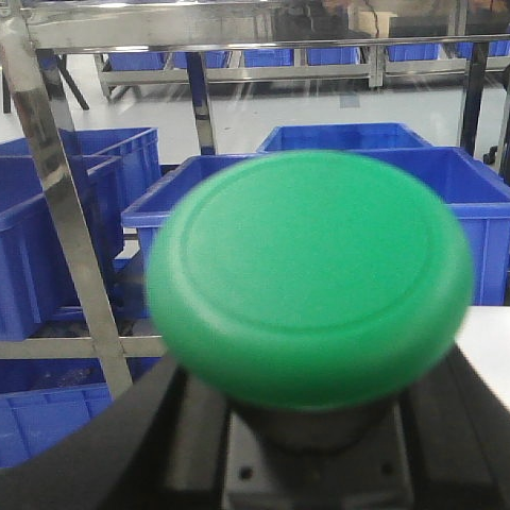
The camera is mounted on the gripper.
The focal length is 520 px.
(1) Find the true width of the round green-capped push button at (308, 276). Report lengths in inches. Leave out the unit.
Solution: 1.9
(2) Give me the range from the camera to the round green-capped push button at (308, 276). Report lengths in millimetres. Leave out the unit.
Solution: 74
